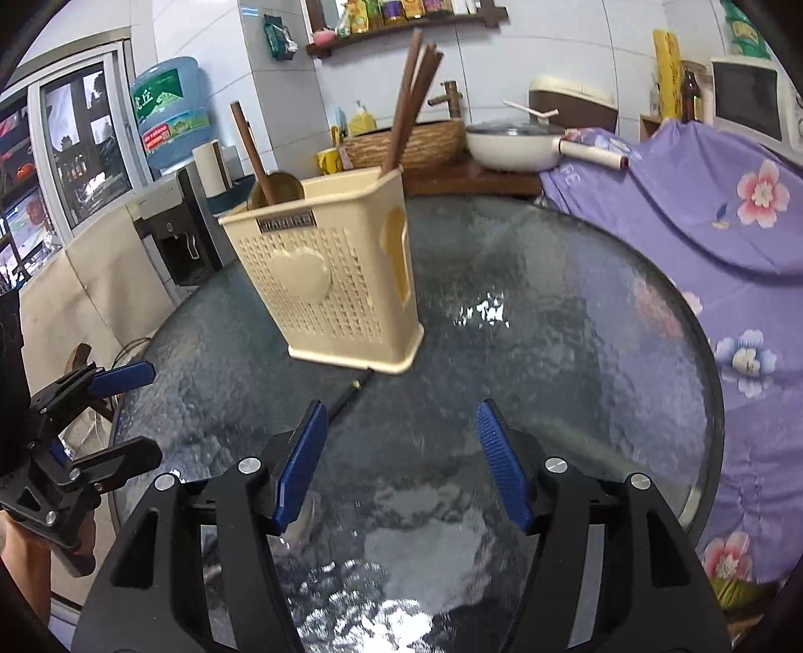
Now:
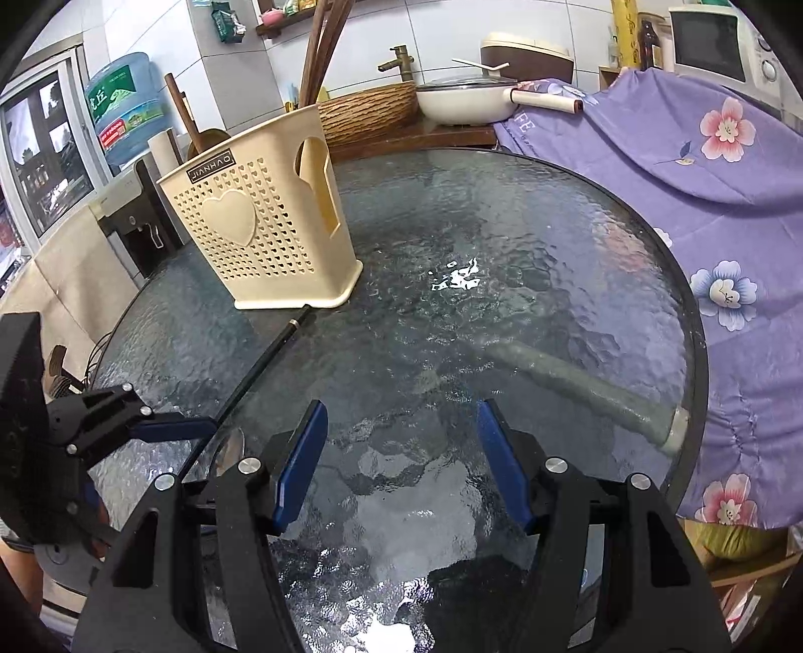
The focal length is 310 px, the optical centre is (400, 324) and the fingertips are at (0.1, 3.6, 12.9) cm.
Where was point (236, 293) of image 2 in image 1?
[292, 341]
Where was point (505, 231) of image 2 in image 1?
[549, 290]
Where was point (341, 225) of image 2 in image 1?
[411, 293]
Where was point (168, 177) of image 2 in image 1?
[234, 218]
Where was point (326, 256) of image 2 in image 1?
[396, 325]
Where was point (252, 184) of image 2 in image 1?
[332, 249]
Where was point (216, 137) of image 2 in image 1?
[284, 180]
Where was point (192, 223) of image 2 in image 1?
[255, 270]
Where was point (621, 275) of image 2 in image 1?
[652, 338]
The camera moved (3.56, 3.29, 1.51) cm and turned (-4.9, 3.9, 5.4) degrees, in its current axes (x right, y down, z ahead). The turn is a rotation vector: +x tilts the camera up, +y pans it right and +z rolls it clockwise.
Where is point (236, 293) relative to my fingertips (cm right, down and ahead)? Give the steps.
Same point in image 1: (292, 341)
Lens distortion: too large to triangulate
Depth by eye ~ 27.5 cm
Right of the camera ~ -16.2 cm
Down from the camera ~ -3.1 cm
From the fingertips = (right, down, depth) - fingertips = (-16.2, -3.1, 27.5) - (0.1, 3.6, 12.9) = (-16.3, -6.7, 14.6) cm
Would closing now pinch that exact spot? no
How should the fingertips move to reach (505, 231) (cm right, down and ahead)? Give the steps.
Same point in image 1: (549, 290)
Lens distortion: too large to triangulate
Depth by eye ~ 29.1 cm
Right of the camera ~ 10.5 cm
Down from the camera ~ -9.3 cm
From the fingertips = (right, down, depth) - fingertips = (10.5, -9.3, 29.1) - (0.1, 3.6, 12.9) = (10.4, -12.9, 16.2) cm
Would closing now pinch that exact spot? no
